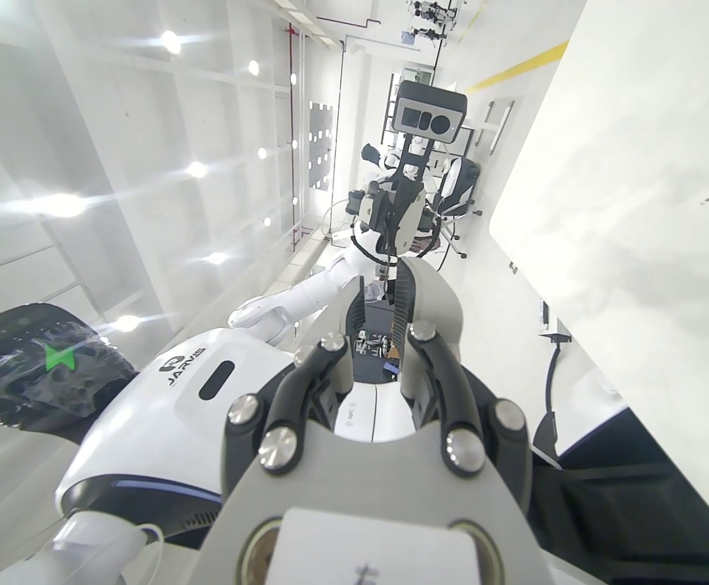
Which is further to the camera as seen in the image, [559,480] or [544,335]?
[544,335]

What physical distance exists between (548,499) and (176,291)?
19.018ft

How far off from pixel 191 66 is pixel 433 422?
6.33 metres

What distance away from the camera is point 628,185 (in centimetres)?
32.4

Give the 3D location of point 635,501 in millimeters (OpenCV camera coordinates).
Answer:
(515, 453, 485)

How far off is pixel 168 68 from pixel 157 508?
19.323 ft

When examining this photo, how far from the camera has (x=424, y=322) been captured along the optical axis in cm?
9.2

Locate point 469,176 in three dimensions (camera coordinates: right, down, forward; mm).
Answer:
(1012, -1045, 2660)

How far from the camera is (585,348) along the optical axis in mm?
333

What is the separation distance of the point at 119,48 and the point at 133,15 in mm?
544

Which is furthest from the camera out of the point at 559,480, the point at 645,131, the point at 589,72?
the point at 559,480

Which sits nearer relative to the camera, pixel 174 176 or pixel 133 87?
pixel 133 87

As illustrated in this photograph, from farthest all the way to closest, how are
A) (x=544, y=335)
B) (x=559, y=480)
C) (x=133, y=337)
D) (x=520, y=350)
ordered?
1. (x=133, y=337)
2. (x=520, y=350)
3. (x=544, y=335)
4. (x=559, y=480)

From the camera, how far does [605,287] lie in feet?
1.07

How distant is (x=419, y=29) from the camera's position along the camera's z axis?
18.858 feet

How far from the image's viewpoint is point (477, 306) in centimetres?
228.3

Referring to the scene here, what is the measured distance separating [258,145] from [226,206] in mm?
1759

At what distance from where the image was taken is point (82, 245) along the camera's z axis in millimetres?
3410

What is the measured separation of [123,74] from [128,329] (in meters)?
3.77

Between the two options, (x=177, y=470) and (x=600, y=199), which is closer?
(x=177, y=470)

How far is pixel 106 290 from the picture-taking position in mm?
3732

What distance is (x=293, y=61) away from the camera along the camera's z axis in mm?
6419

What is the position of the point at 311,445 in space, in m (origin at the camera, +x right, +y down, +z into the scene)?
(-0.016, 0.042, 0.060)
